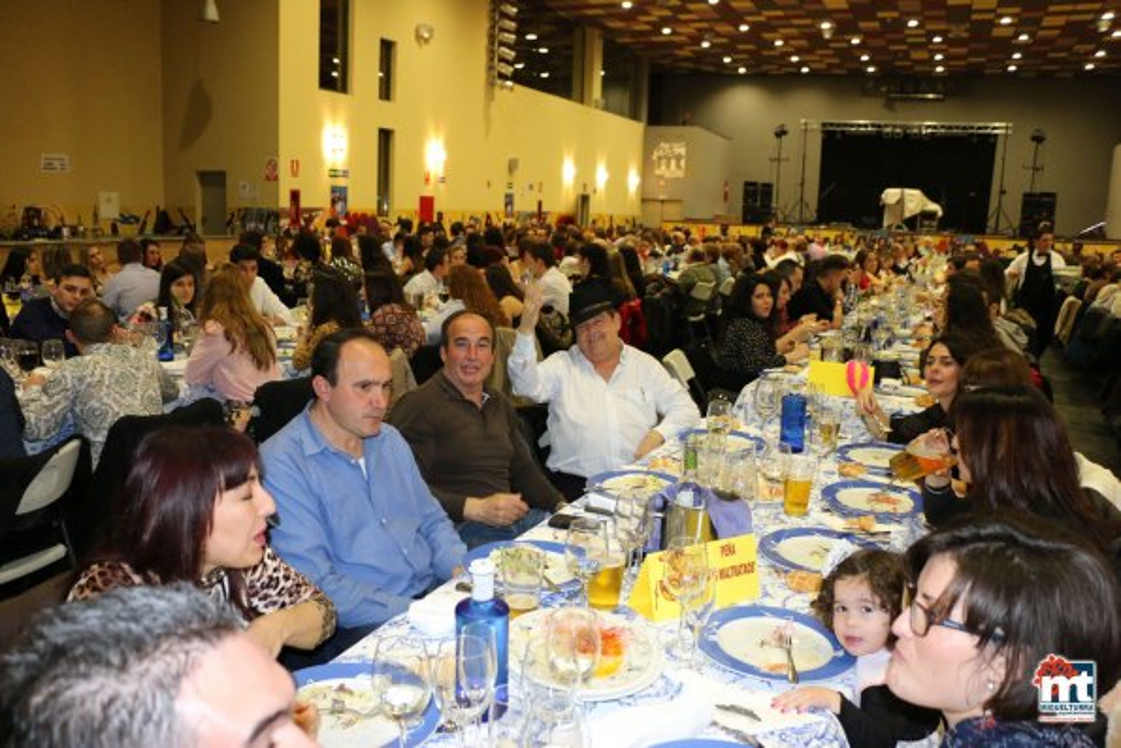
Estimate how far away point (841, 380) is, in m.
4.000
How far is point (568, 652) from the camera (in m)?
1.547
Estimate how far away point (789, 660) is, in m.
1.812
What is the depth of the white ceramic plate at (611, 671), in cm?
170.9
